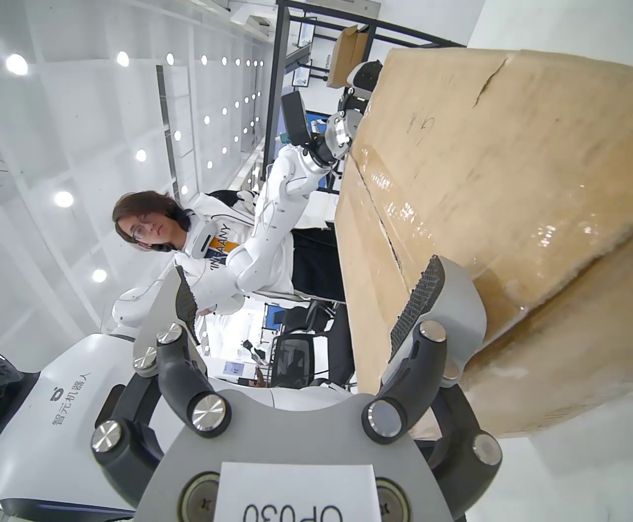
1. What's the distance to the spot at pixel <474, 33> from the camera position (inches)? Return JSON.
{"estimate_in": 13}
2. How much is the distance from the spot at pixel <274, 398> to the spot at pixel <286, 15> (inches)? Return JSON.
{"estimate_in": 51}
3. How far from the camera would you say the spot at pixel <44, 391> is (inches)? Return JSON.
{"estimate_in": 13}
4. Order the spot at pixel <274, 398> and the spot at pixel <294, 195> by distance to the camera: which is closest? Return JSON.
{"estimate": "spot at pixel <274, 398>"}
